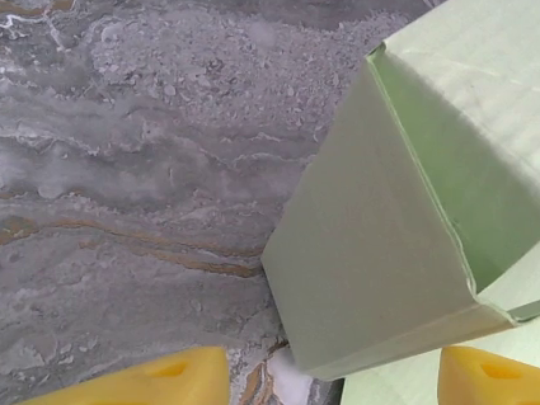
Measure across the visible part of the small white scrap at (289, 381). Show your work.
True span ≈ 1.8 cm
Endpoints: (270, 358), (307, 403)
Apparent span = sqrt((307 - 270)^2 + (403 - 358)^2) = 58 px
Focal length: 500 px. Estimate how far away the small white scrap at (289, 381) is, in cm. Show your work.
Distance = focal length * true span / apparent span = 500 * 1.8 / 58 = 15.5 cm
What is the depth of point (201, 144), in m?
0.169
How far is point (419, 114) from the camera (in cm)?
7.6
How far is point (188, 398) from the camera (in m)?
0.071
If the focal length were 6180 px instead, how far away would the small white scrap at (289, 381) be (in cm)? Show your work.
Distance = focal length * true span / apparent span = 6180 * 1.8 / 58 = 191.8 cm
